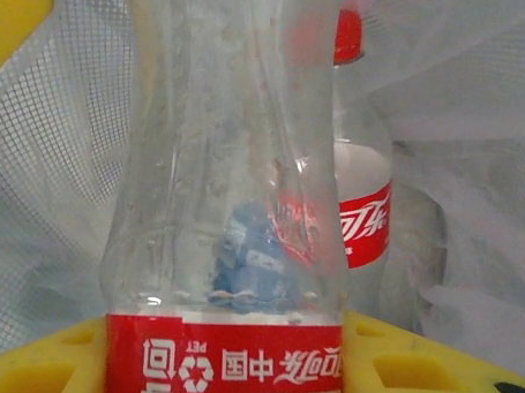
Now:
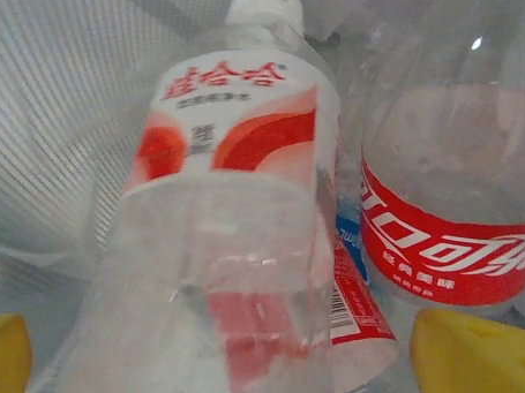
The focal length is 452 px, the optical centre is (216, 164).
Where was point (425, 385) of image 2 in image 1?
on the gripper
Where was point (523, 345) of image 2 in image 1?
on the gripper
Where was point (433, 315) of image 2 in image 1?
on the gripper
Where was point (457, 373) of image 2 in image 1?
on the gripper
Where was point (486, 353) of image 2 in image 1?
on the gripper
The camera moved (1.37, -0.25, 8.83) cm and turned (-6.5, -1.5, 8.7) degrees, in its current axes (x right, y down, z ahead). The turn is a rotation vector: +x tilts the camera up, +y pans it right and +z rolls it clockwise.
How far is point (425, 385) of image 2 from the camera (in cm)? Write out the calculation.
In image 1: it moves with the camera, so can't triangulate
Estimated depth ≈ 8.9 cm
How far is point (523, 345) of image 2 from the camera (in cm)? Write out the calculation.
In image 1: it moves with the camera, so can't triangulate
Estimated depth ≈ 7.3 cm
